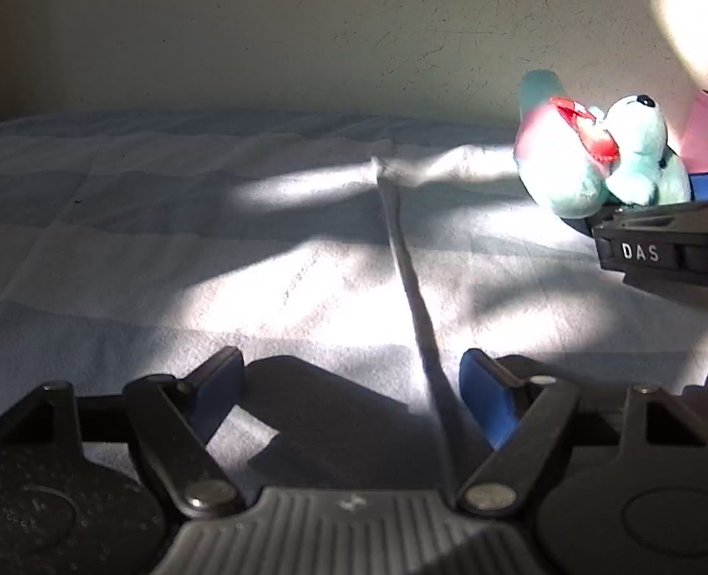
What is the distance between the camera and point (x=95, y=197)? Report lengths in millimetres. 239 mm.
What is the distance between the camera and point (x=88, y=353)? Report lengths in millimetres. 160 mm.
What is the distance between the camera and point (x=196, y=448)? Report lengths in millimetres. 76 mm.
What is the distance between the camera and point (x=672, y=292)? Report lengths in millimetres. 199 mm.
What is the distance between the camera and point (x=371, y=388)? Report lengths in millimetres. 159 mm.
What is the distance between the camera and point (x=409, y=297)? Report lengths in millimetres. 192 mm.
